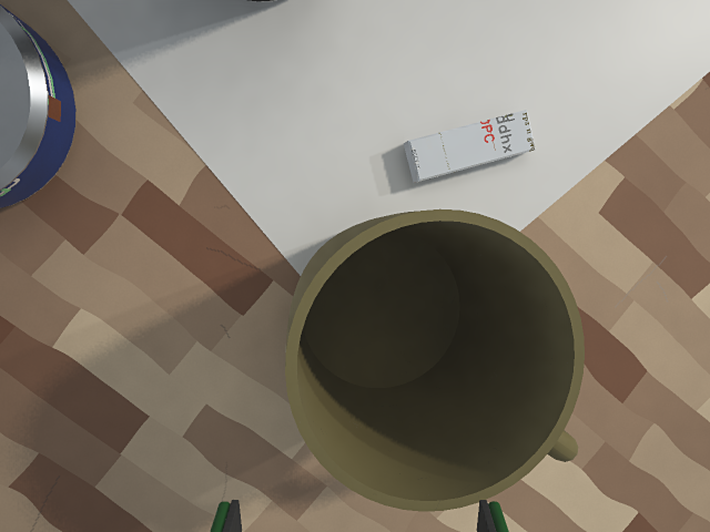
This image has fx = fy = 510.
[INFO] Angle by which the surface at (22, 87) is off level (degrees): 0 degrees
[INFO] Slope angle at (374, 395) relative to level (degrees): 85 degrees
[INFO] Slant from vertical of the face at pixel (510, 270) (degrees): 1 degree
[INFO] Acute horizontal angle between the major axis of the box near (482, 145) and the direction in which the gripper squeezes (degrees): 15 degrees
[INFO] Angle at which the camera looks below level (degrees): 81 degrees
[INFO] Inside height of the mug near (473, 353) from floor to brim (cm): 9.2 cm
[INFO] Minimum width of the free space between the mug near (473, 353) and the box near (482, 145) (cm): 2.0 cm
